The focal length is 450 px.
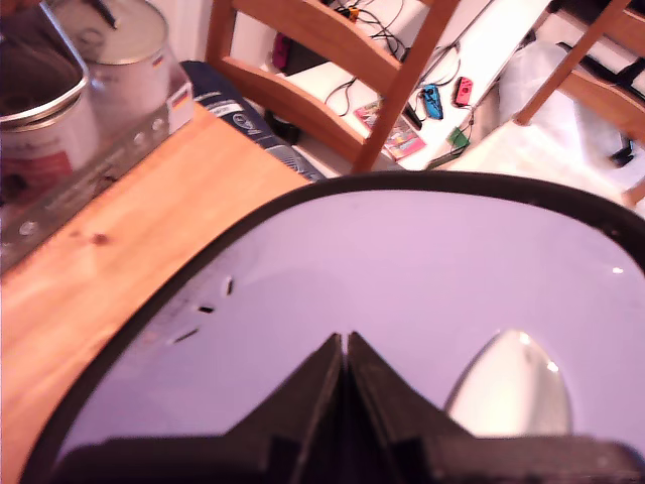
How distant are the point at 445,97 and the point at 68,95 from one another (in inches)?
48.86

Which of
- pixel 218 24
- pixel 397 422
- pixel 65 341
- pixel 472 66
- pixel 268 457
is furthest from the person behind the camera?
pixel 472 66

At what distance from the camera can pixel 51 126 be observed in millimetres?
372

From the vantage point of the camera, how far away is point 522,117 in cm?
123.7

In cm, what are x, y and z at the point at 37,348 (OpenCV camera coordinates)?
(-24.2, 9.1, 38.5)

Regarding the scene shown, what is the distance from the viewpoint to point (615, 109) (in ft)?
3.49

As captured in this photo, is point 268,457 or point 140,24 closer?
point 268,457

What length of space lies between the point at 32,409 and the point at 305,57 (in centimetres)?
104.5

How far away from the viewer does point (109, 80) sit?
41.8cm

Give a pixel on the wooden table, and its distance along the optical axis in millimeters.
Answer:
(121, 231), 457 millimeters

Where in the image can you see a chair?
[334, 61]

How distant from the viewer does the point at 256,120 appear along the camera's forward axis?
73.9cm

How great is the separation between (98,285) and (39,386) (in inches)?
3.77

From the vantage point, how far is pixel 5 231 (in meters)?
0.38

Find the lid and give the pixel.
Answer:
(424,272)

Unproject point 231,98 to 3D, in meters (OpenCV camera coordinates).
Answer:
(-0.155, -0.232, 0.745)

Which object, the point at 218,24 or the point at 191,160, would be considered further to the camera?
the point at 218,24

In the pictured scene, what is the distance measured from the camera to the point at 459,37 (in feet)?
5.40

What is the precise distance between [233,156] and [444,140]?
895 millimetres

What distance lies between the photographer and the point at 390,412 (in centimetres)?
8.6
